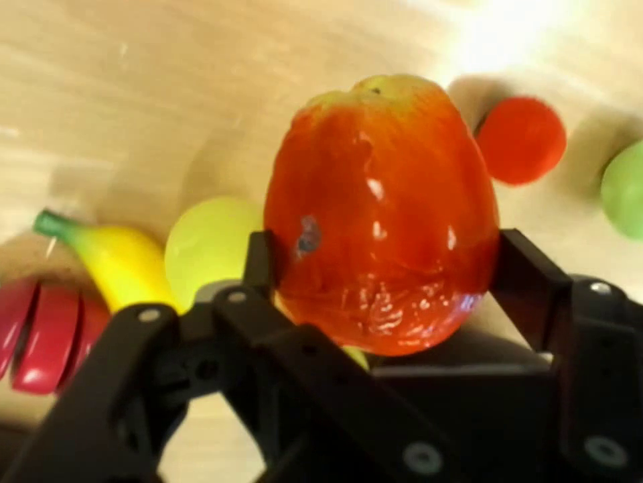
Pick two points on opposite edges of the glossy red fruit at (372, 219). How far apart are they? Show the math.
Physical size ≈ 6.5 cm
Edges: (276, 243), (493, 190)
Apparent size = √((493 - 276)² + (243 - 190)²) = 223 px
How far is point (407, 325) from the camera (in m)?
0.13
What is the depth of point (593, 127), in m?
0.28
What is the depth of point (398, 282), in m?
0.13
